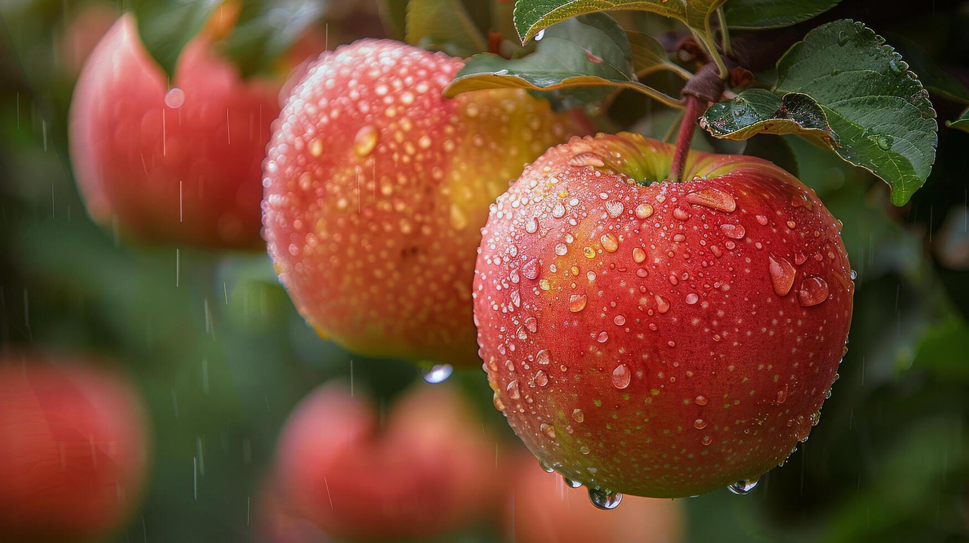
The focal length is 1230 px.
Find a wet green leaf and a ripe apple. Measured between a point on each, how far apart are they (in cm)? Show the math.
Wet green leaf: at (848, 104), depth ≈ 25.2 cm
Ripe apple: at (660, 316), depth ≈ 25.2 cm
Difference across the image ≈ 5.8 cm
Depth difference = 25.2 − 25.2 = 0.0 cm
Straight-line distance = √(difference across the image² + depth difference²) = √(5.8² + 0.0²) = 5.8 cm
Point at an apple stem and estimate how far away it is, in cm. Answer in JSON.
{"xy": [685, 136], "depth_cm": 27.2}
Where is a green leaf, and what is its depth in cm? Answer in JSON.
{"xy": [560, 62], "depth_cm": 28.0}
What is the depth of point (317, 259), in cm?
32.9
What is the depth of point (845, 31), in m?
0.259
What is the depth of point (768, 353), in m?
0.256
